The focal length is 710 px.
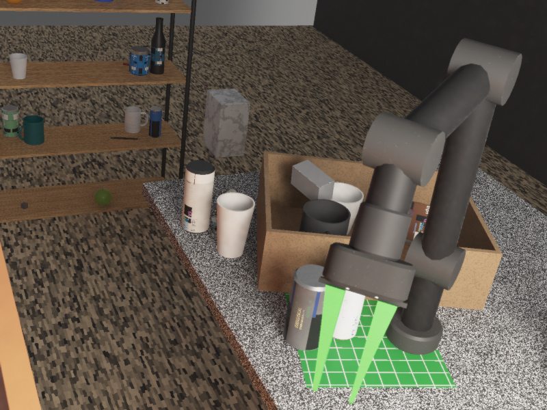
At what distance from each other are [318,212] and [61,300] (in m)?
1.564

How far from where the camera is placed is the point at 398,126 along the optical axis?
788 millimetres

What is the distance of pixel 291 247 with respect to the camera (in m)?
1.169

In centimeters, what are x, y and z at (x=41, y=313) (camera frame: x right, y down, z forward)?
(-82.1, 38.3, 250.0)

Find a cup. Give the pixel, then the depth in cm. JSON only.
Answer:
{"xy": [233, 223], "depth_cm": 123.8}

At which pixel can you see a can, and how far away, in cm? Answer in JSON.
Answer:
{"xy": [305, 308], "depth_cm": 104.8}

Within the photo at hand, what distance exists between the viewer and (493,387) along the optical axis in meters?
1.078

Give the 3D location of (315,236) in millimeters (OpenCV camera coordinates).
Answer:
(69, 51, 1160)

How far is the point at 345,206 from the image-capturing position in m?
1.345

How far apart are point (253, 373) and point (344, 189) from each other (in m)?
0.491

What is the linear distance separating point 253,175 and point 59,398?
3.552 ft

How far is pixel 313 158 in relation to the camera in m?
1.414

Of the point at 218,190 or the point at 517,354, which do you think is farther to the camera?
the point at 218,190

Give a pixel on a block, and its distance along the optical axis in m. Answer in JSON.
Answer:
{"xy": [312, 181], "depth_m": 1.315}

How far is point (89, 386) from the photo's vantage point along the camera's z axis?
2233 mm

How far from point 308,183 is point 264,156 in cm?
12.0

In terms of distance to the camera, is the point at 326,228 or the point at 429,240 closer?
the point at 429,240

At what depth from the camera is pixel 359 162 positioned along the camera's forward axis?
4.668ft

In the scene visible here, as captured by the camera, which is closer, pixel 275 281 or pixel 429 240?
pixel 429 240

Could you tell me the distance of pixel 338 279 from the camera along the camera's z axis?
2.624 feet
